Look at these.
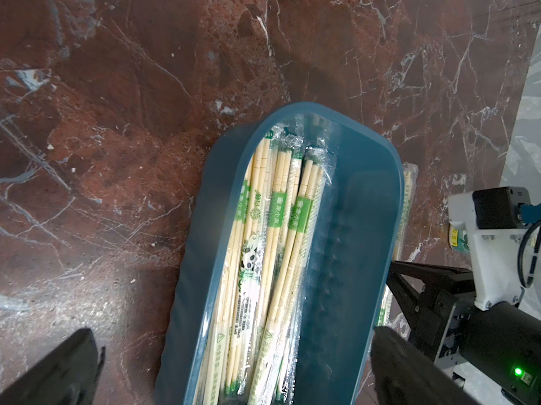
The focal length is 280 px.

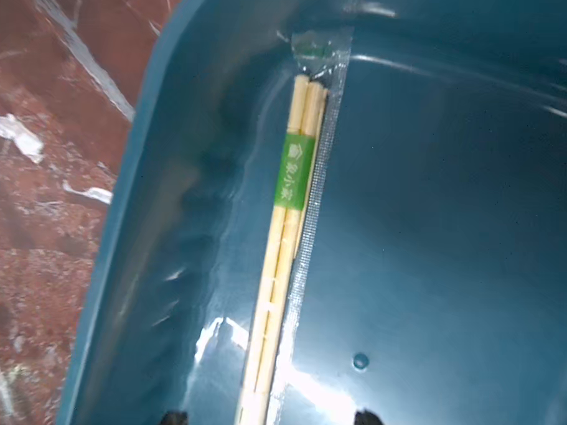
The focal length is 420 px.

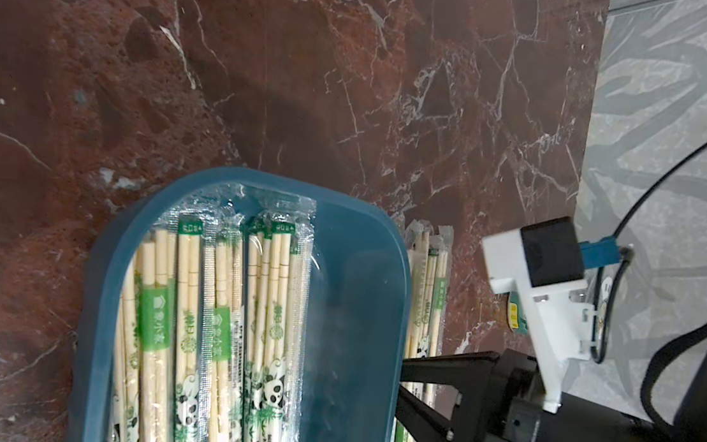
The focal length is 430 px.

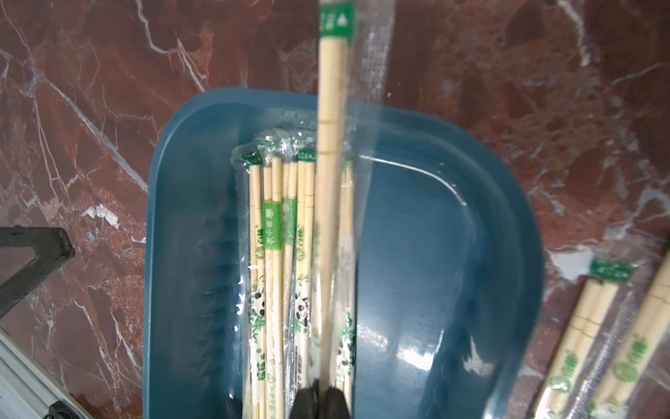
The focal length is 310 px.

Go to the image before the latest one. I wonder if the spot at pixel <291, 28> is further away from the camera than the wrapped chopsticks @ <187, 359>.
Yes.

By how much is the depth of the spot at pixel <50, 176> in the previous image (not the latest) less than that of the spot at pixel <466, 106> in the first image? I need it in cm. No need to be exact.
28 centimetres.

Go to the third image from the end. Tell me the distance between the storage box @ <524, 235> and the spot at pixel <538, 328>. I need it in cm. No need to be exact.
3 centimetres.

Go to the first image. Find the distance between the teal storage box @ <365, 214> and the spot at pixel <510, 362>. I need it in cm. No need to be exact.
14 centimetres.

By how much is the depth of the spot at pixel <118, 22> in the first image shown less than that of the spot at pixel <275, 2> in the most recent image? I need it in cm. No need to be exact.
4 centimetres.

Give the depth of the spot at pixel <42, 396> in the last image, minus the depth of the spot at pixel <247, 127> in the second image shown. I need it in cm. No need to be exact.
21 centimetres.

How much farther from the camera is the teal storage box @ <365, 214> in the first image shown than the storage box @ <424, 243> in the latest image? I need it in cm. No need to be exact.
9 centimetres.

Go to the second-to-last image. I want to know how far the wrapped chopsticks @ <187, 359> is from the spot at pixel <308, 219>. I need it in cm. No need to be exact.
9 centimetres.

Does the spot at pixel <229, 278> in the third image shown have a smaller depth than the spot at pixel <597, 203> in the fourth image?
No.

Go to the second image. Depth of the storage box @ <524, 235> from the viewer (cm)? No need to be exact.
15 centimetres.

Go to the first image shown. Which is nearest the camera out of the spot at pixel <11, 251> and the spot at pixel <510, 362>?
The spot at pixel <11, 251>.

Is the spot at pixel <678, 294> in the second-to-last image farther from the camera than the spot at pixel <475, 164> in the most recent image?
Yes.

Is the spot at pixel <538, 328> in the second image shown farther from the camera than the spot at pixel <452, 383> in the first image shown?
Yes.

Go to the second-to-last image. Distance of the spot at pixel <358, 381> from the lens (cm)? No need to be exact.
25 centimetres.

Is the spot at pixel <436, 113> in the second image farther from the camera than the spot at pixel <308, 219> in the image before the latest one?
No.

